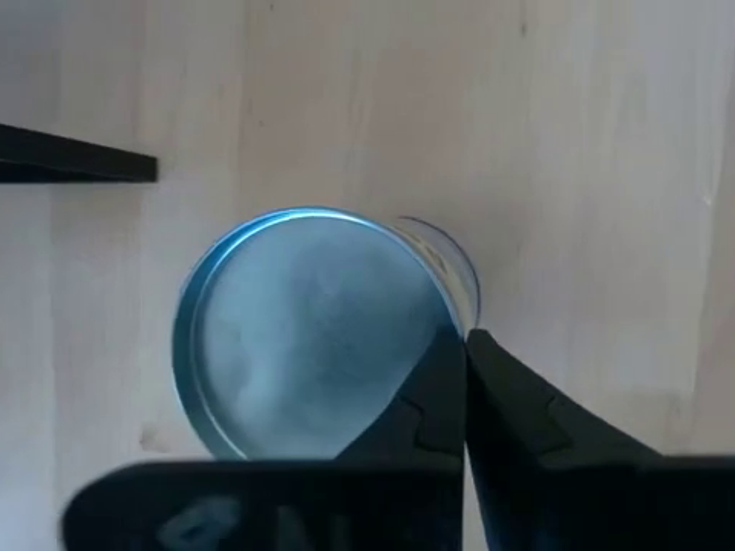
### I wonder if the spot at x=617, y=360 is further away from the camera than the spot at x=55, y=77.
no

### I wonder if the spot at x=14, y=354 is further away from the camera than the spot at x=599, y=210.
yes

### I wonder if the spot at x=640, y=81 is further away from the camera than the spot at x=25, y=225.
no

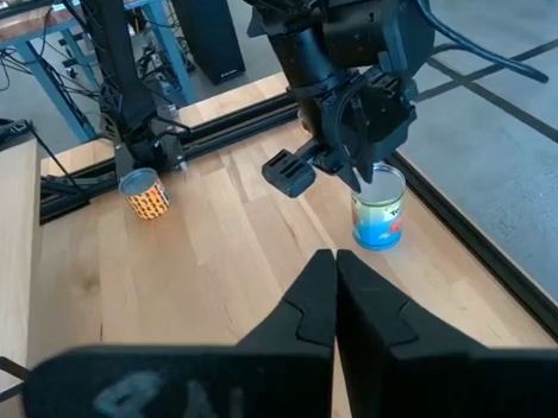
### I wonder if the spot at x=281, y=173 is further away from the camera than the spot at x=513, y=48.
no

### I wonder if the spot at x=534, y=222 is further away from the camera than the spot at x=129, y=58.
yes

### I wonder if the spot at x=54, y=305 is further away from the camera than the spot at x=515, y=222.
no

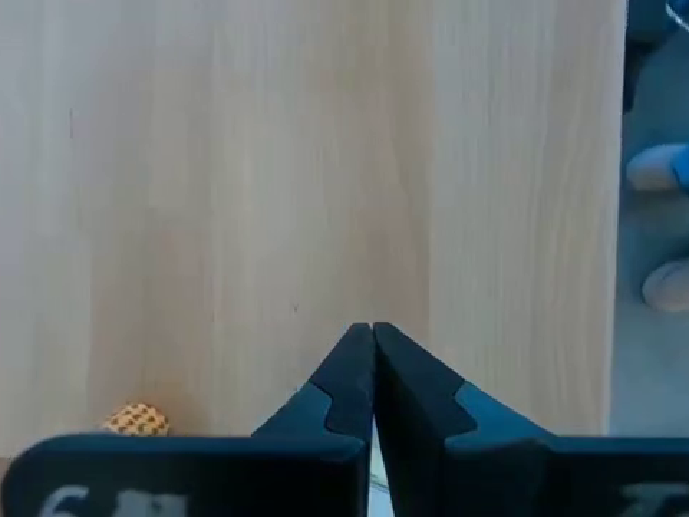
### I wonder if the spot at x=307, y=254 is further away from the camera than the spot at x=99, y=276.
no

